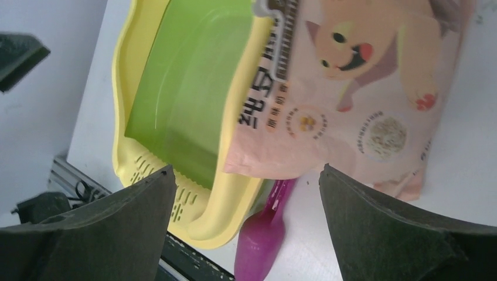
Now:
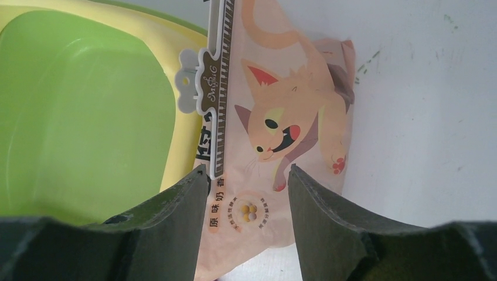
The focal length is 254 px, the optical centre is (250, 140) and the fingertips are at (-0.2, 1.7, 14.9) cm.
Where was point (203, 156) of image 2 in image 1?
[267, 55]
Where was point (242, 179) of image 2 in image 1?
[306, 92]
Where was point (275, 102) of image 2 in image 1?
[345, 15]
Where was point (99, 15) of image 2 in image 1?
out of view
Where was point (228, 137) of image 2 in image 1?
[296, 49]
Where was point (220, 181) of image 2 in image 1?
[282, 87]
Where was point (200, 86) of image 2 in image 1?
out of view
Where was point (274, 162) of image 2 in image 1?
[341, 82]
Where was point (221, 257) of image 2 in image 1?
[272, 155]
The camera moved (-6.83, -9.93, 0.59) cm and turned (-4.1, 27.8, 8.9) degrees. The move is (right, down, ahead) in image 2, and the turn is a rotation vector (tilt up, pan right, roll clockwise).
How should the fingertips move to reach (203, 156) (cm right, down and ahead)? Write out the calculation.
Same point in image 1: (267, 55)
Lens distortion: small
Without the rotation = (267, 55) rotated by (4.1, -27.8, -8.9) degrees = (118, 32)
Disparity in y = 32 − 156 = -124 px
Pixels from centre = 32 − 140 = -108 px
Depth = (focal length × move down − pixels from centre × move ahead) / disparity = (254 × (-9.93) − (-108) × 0.59) / (-124) = (-2522.22 − (-63.72)) / (-124) = -2458.5 / (-124) = 19.8 cm
Right of the camera = (x − centre x) × depth / focal length = (203 − 250) × 19.8 / 254 = -3.7 cm
Down from the camera = (y − centre y) × depth / focal length = (156 − 140) × 19.8 / 254 = 1.2 cm
From the fingertips = (right, down, depth) − fingertips = (-3.7, 1.2, 19.8) − (-0.2, 1.7, 14.9) = (-3.5, -0.5, 4.9) cm
Between the fingers? no
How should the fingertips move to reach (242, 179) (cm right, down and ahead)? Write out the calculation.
Same point in image 1: (306, 92)
Lens distortion: small
Without the rotation = (306, 92) rotated by (4.1, -27.8, -8.9) degrees = (170, 73)
Disparity in y = 73 − 179 = -106 px
Pixels from centre = 73 − 140 = -67 px
Depth = (focal length × move down − pixels from centre × move ahead) / disparity = (254 × (-9.93) − (-67) × 0.59) / (-106) = (-2522.22 − (-39.53)) / (-106) = -2482.69 / (-106) = 23.4 cm
Right of the camera = (x − centre x) × depth / focal length = (242 − 250) × 23.4 / 254 = -0.7 cm
Down from the camera = (y − centre y) × depth / focal length = (179 − 140) × 23.4 / 254 = 3.6 cm
From the fingertips = (right, down, depth) − fingertips = (-0.7, 3.6, 23.4) − (-0.2, 1.7, 14.9) = (-0.5, 1.9, 8.5) cm
Between the fingers? no
